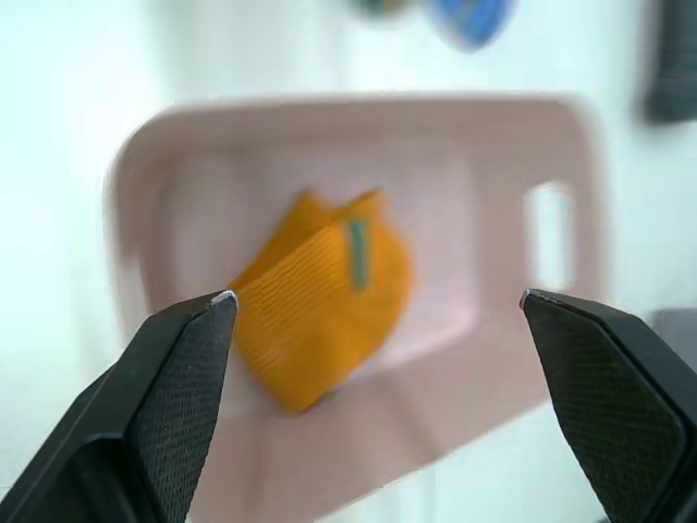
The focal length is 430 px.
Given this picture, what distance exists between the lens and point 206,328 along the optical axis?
3.22 inches

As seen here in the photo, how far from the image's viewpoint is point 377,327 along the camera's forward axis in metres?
0.234

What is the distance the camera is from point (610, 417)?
0.070 metres

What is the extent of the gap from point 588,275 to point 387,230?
0.119 metres

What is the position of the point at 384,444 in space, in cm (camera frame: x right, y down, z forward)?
(1.9, 9.1, 20.9)

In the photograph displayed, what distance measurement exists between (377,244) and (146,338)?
0.169m

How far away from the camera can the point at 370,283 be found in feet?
0.743

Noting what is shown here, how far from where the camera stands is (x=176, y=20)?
21.1cm

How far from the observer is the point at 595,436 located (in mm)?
75

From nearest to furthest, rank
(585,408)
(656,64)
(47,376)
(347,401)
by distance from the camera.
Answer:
(585,408) < (47,376) < (347,401) < (656,64)

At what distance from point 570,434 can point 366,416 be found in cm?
16.1

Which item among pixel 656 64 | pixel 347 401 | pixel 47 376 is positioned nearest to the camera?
pixel 47 376

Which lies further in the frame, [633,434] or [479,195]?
[479,195]

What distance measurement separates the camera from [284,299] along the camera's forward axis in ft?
0.697

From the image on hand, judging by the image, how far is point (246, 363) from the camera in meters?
0.226

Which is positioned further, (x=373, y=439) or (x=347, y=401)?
(x=347, y=401)

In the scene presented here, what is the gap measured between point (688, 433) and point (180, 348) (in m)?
0.074

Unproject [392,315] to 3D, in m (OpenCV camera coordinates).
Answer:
(0.025, 0.031, 0.238)

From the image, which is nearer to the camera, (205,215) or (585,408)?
(585,408)

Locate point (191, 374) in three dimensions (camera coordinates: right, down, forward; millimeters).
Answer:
(-27, 20, 73)

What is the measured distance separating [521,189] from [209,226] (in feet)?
0.609

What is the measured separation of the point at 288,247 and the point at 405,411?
111mm

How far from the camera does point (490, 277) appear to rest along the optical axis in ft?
0.974
